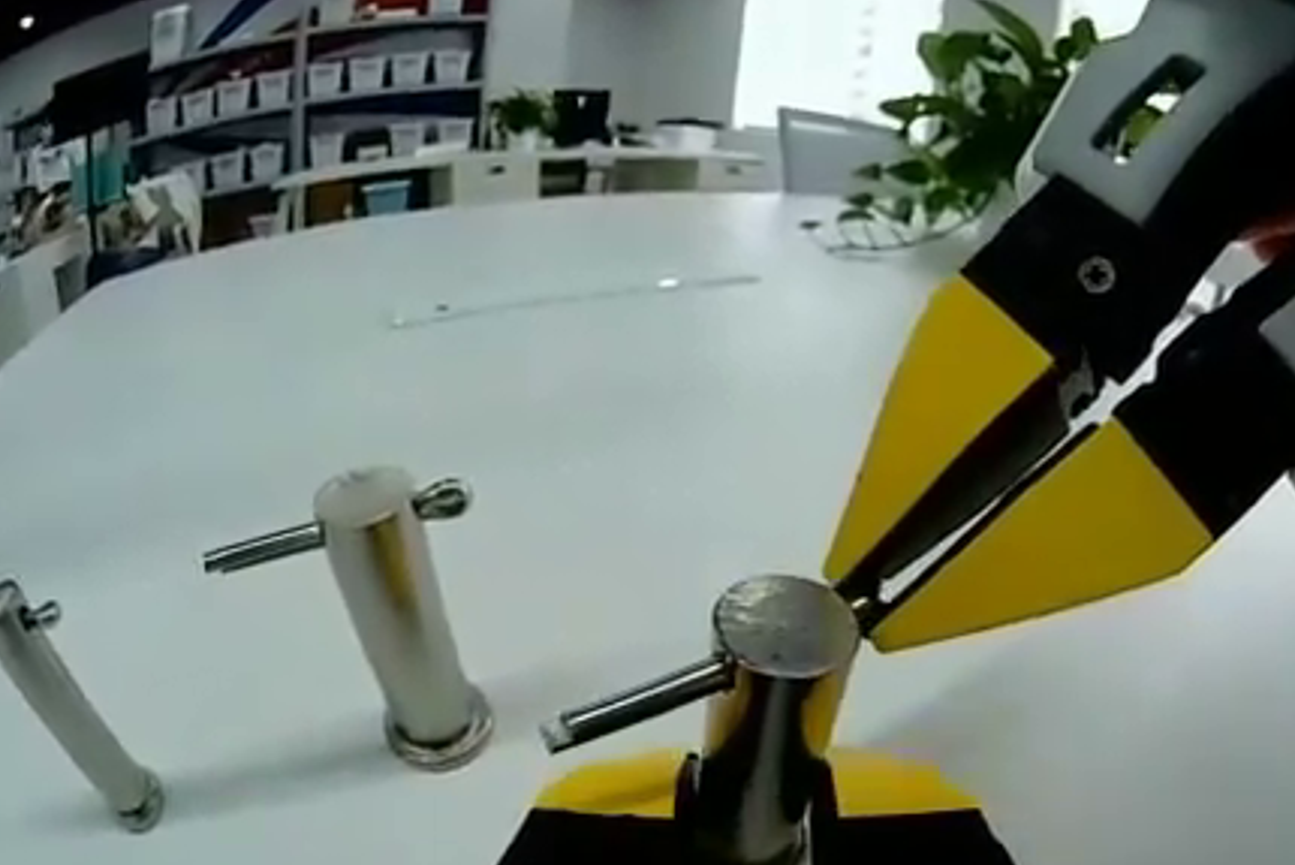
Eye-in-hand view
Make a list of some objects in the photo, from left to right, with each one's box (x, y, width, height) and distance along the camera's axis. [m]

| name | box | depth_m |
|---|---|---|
| white storage bin | [247, 142, 39, 42] | 3.250 |
| white storage bin | [256, 69, 36, 40] | 3.033 |
| white storage bin | [307, 60, 39, 39] | 3.201 |
| white storage bin | [388, 51, 43, 36] | 3.535 |
| white storage bin | [388, 121, 40, 36] | 3.764 |
| white storage bin | [434, 118, 42, 33] | 3.939 |
| green potted plant | [488, 90, 66, 61] | 2.696 |
| black computer monitor | [554, 90, 57, 58] | 3.100 |
| gray office chair | [777, 109, 129, 87] | 1.269 |
| green potted plant | [840, 0, 259, 223] | 0.654 |

